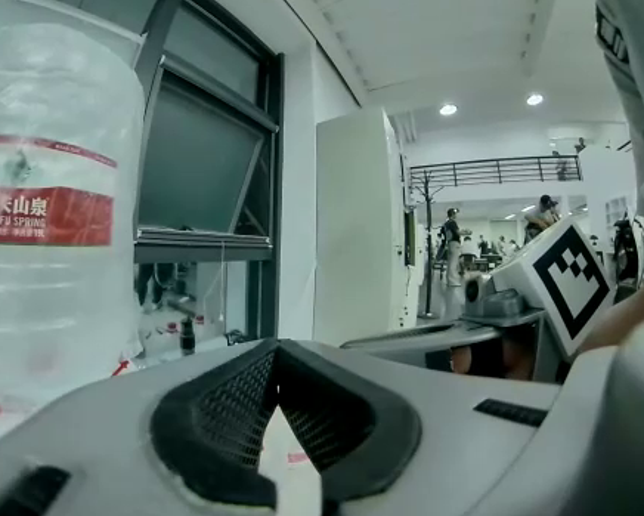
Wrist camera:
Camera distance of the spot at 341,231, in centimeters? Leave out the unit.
120.3
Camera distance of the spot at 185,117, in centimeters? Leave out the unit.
84.8
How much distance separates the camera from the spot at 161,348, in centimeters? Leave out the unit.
107.5
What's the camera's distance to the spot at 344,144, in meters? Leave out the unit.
1.175
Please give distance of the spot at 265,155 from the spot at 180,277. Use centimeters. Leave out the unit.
99.6
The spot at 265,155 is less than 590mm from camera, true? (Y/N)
N
